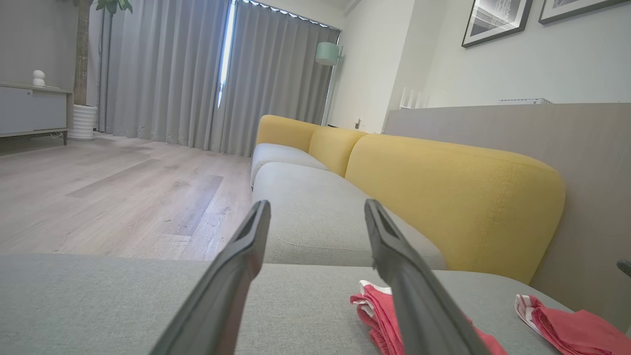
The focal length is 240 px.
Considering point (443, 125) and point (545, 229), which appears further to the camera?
point (443, 125)

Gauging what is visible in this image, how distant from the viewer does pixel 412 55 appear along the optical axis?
1.803 meters

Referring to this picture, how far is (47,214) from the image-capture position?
103.2 cm

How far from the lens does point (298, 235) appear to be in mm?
618

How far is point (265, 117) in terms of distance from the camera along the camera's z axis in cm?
276.2

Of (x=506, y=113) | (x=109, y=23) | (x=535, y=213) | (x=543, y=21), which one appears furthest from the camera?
(x=109, y=23)

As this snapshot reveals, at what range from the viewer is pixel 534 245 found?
0.720m

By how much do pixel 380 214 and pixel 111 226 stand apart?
137.3 cm

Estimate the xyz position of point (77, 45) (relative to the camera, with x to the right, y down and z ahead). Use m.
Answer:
(-2.342, -1.407, 2.230)

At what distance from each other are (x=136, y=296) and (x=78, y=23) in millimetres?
3314

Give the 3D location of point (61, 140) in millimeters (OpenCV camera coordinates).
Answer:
(-2494, -472, 2255)

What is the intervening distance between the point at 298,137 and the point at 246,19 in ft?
5.903

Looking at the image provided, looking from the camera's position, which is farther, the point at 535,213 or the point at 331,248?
the point at 535,213

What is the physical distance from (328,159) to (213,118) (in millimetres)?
2100

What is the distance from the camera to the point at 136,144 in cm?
277.6

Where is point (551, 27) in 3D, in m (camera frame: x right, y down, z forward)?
(1.117, -0.763, 1.065)

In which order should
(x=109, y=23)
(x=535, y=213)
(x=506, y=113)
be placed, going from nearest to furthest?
(x=535, y=213), (x=506, y=113), (x=109, y=23)

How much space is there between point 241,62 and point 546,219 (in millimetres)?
3519

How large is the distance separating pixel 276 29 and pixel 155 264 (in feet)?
11.965

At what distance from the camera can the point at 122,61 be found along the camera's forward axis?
2.864 metres

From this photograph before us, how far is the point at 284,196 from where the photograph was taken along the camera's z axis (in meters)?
0.867

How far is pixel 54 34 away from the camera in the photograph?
207.6 centimetres

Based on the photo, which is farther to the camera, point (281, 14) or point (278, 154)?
point (281, 14)
